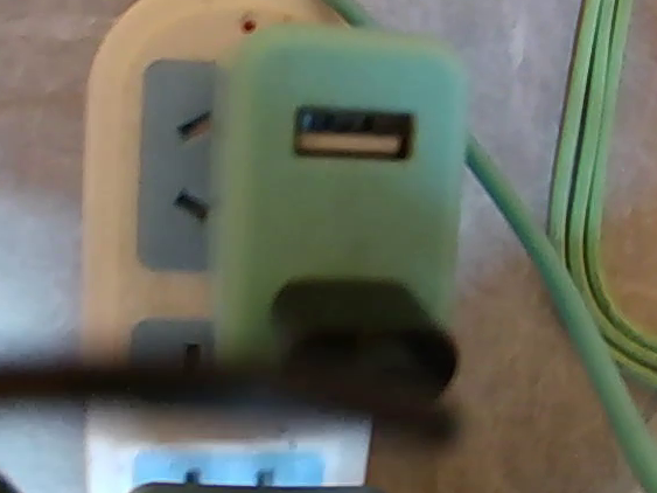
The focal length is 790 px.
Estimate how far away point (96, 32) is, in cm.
15.2
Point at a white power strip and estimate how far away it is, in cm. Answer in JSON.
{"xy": [190, 25], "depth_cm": 12.5}
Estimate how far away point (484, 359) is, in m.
0.165
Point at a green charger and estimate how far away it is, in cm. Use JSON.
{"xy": [341, 132], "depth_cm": 10.2}
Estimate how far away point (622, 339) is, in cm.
16.5
